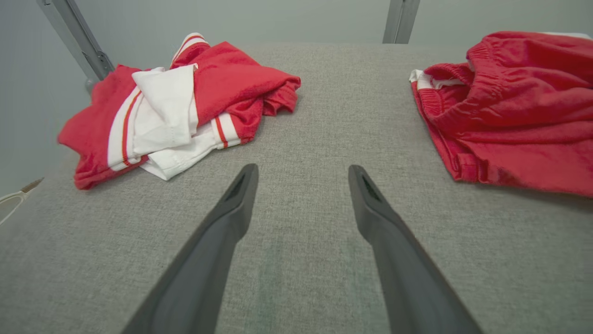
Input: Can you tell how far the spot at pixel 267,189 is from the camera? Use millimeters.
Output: 167
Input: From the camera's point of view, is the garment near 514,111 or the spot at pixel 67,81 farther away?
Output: spot at pixel 67,81
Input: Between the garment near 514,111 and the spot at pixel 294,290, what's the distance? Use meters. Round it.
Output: 0.18
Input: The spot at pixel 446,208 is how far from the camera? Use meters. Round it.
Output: 0.15
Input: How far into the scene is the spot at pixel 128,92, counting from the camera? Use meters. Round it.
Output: 0.24
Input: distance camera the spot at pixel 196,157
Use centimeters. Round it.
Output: 19
